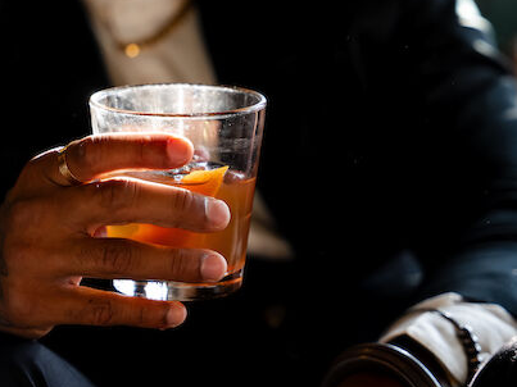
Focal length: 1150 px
The gold necklace is how far from the camera?
[1] 0.812 m
[2] 1.756 m
[3] 0.376 m
[4] 0.174 m
[1]
The amber drink @ (205, 174) and the surface at (472, 276): how much farther off is the second one?
[1] 0.128 m
[2] 0.031 m
[3] 0.261 m
[4] 0.063 m
[1]
distance from camera to the glass rim?
[1] 0.288 m
[2] 0.510 m
[3] 0.904 m
[2]
